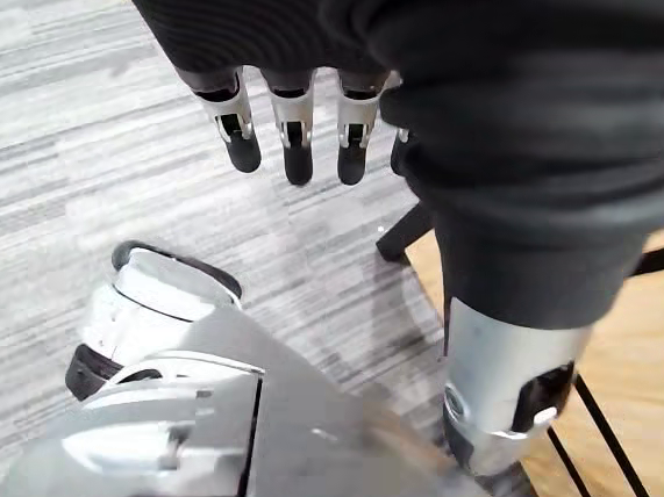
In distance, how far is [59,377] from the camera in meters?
0.511

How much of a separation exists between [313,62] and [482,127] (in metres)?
0.056

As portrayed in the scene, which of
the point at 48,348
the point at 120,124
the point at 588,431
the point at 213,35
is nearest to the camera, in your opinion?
the point at 213,35

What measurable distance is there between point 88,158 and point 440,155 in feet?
2.343

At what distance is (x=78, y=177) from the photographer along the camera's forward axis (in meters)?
0.602

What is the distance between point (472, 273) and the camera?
0.070 meters

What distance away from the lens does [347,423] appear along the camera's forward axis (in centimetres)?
13.2

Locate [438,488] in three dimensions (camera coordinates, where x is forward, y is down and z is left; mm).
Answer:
(109, 77, -34)

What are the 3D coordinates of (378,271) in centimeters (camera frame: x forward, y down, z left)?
(64.5, 4.2, -8.6)

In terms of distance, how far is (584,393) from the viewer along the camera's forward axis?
1.136ft

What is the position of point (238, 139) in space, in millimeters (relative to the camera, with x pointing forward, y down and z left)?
(161, -49, 42)

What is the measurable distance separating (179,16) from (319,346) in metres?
0.559

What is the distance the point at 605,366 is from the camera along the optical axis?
0.311m

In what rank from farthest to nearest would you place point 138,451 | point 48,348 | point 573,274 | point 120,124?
point 120,124
point 48,348
point 138,451
point 573,274

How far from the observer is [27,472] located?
0.373 feet

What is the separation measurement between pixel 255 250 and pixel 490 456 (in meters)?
0.549

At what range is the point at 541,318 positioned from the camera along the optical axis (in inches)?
2.67

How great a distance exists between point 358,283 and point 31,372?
514 mm

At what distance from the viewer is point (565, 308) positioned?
0.216ft

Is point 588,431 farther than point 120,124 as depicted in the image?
No

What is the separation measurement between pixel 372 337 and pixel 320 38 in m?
0.574

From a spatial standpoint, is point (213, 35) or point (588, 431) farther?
point (588, 431)

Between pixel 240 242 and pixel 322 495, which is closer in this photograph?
pixel 322 495
